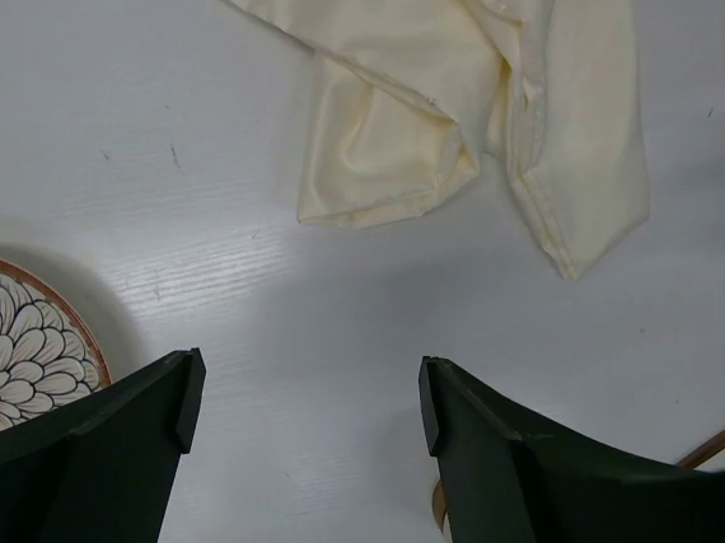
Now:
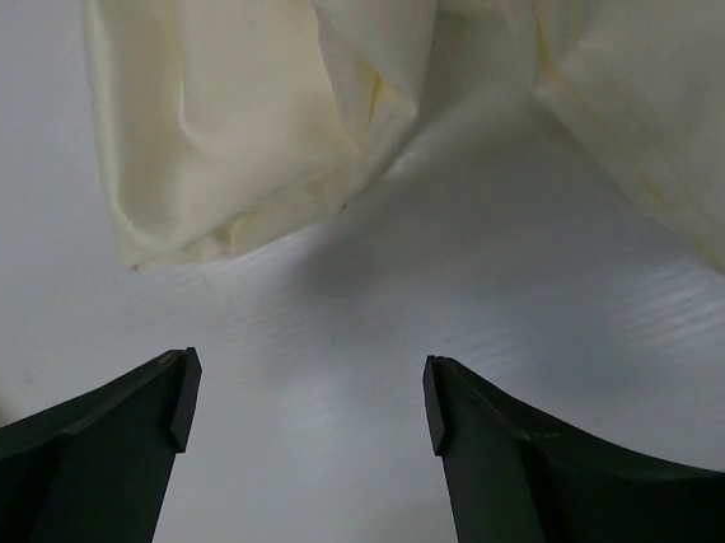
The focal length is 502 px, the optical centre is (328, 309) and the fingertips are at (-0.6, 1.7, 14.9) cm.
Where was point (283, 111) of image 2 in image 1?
[400, 162]
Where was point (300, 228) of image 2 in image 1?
[392, 222]
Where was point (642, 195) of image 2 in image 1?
[545, 238]
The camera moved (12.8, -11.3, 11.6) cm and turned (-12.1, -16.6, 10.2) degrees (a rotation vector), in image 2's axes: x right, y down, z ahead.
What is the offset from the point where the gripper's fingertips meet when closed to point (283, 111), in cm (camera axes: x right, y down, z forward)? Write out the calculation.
Match in image 1: (400, 162)
Lens distortion: small
Without the rotation = (400, 162) rotated by (12.1, 16.6, -10.2) degrees = (531, -9)
Shift in x = 531 - 283 = 248 px
Pixels from centre = 531 - 328 = 203 px
Depth = (focal length * move right - pixels from centre * move ahead) / shift = (502 * 12.8 - 203 * 11.6) / 248 = (6425.6 - 2354.8) / 248 = 4070.8 / 248 = 16.4 cm
Right of the camera = (x - centre x) * depth / focal length = (283 - 328) * 16.4 / 502 = -1.5 cm
Down from the camera = (y - centre y) * depth / focal length = (111 - 309) * 16.4 / 502 = -6.5 cm
Offset = (right, down, depth) - fingertips = (-1.5, -6.5, 16.4) - (-0.6, 1.7, 14.9) = (-0.9, -8.2, 1.5) cm
Is that point where the fingertips would close? no
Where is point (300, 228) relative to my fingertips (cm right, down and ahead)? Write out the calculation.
Match in image 1: (392, 222)
Lens distortion: small
Without the rotation = (392, 222) rotated by (12.1, 16.6, -10.2) degrees = (530, 68)
Shift in x = 530 - 300 = 230 px
Pixels from centre = 530 - 328 = 202 px
Depth = (focal length * move right - pixels from centre * move ahead) / shift = (502 * 12.8 - 202 * 11.6) / 230 = (6425.6 - 2343.2) / 230 = 4082.4 / 230 = 17.7 cm
Right of the camera = (x - centre x) * depth / focal length = (300 - 328) * 17.7 / 502 = -1.0 cm
Down from the camera = (y - centre y) * depth / focal length = (228 - 309) * 17.7 / 502 = -2.9 cm
Offset = (right, down, depth) - fingertips = (-1.0, -2.9, 17.7) - (-0.6, 1.7, 14.9) = (-0.4, -4.6, 2.8) cm
Is that point where the fingertips would close? no
